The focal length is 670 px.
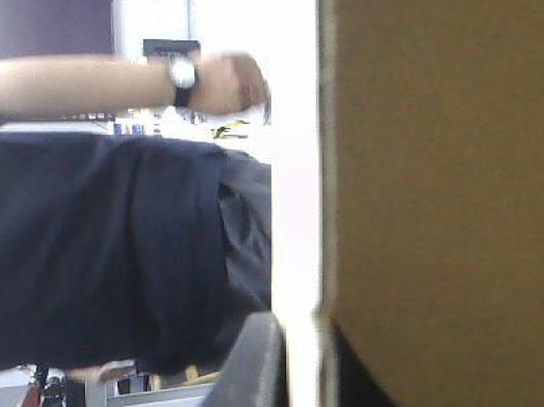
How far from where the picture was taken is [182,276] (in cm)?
86.2

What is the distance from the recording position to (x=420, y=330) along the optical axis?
0.296 feet

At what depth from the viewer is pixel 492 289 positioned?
0.09m

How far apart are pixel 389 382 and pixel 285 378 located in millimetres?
17

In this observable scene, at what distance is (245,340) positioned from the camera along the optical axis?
0.10 meters

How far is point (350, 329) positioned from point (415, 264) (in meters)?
0.01

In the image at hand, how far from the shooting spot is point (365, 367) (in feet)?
0.29

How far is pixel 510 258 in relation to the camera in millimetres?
89

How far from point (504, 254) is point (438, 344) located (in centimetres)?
1.5

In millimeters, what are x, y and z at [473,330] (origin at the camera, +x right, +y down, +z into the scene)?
(27, 17, 90)

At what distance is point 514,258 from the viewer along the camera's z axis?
0.09 meters

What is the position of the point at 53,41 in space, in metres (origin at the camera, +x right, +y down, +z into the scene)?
(-1.365, -1.020, 4.200)

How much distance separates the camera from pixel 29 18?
4.15 metres

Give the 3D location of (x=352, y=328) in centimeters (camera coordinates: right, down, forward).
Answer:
(1.1, 1.7, 9.0)

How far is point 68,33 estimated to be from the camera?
4216 mm
